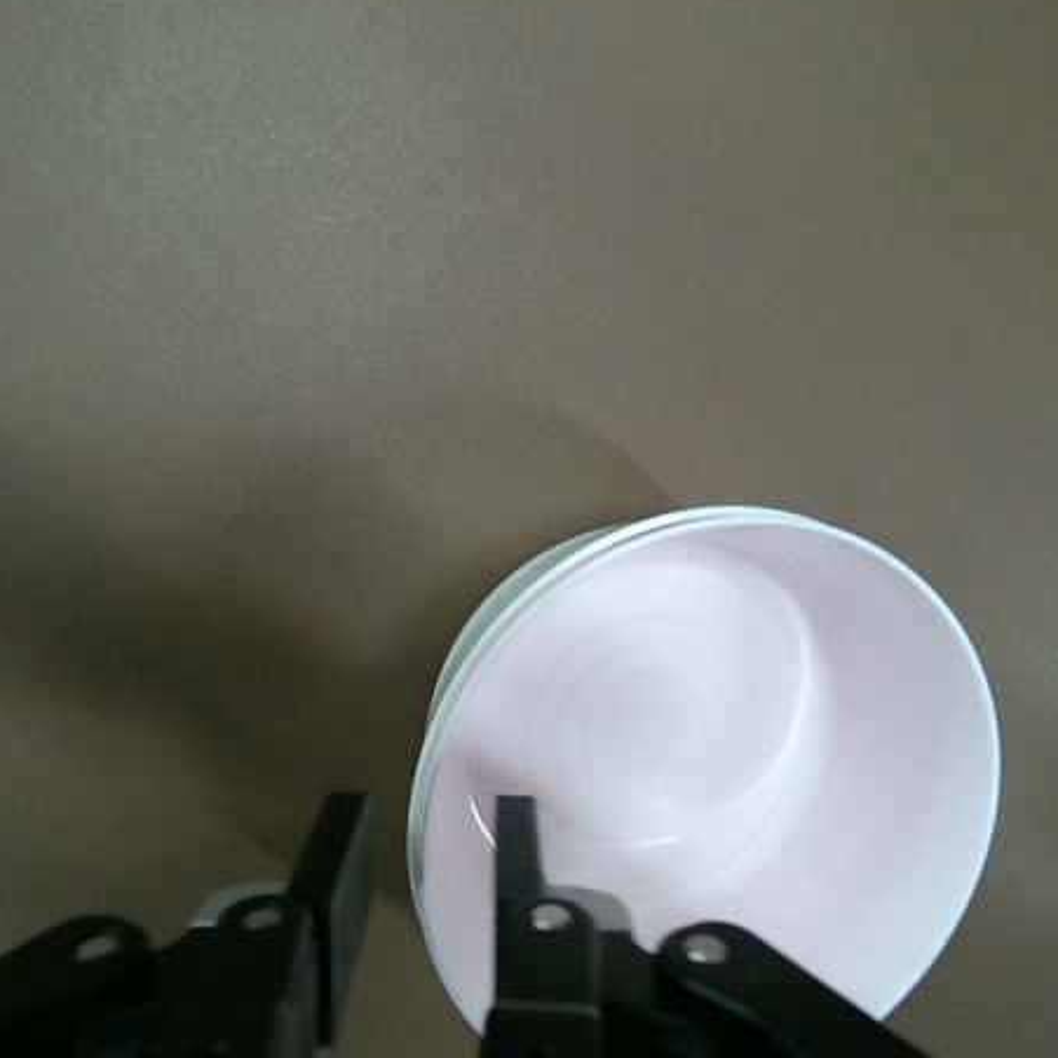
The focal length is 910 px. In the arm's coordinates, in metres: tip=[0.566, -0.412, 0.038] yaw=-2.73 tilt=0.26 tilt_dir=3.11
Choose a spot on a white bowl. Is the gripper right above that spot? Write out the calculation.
White bowl: pixel (449, 707)
Going straight down, the gripper lands at: (431, 848)
Offset right in the picture: about 0.003 m
Offset up in the picture: about 0.027 m
Picture right, in the arm's axes = (cos(yaw), sin(yaw)) = (cos(-2.73), sin(-2.73)) = (-0.916, -0.400)
Picture up, in the arm's axes = (-sin(yaw), cos(yaw)) = (0.400, -0.916)
Move = offset right * picture right + offset up * picture up = 0.003 * (-0.916, -0.400) + 0.027 * (0.400, -0.916) = (0.008, -0.026) m
New position = tip + move = (0.566, -0.412) + (0.008, -0.026) = (0.574, -0.438) m
Length of the move = sqrt(0.008^2 + (-0.026)^2) = 0.027 m
Lined up (within 0.02 m)? 0.027 >= 0.02, so no
